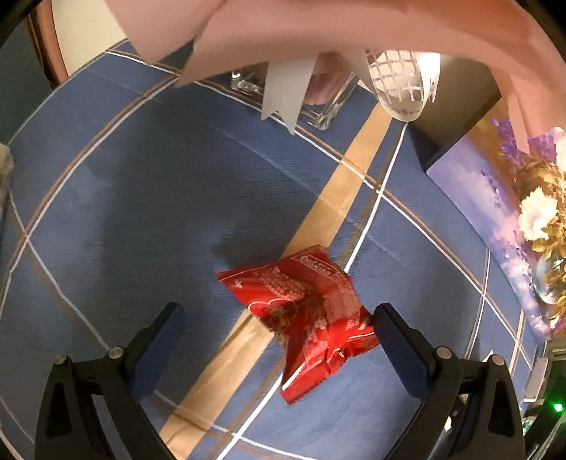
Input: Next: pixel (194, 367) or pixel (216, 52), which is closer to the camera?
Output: pixel (216, 52)
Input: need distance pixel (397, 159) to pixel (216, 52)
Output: 20.5 cm
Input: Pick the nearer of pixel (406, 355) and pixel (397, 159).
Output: pixel (406, 355)
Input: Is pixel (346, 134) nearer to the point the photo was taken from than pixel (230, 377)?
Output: no
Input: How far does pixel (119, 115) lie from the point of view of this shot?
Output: 15.4 cm
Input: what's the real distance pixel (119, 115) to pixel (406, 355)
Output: 27.1 cm
